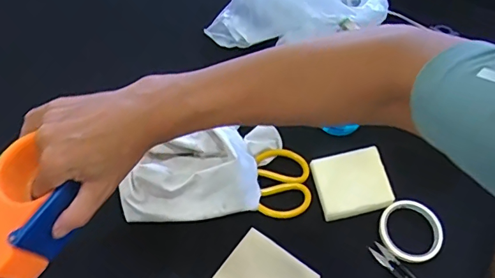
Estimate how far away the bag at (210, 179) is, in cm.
68.2
